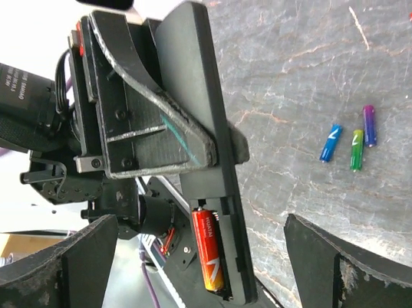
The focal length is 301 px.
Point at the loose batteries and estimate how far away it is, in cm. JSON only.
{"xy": [357, 149], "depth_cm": 30.5}
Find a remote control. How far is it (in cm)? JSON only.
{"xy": [213, 130], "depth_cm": 14.0}
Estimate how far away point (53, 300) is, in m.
0.085
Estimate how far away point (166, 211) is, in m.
0.488
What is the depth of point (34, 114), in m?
0.233
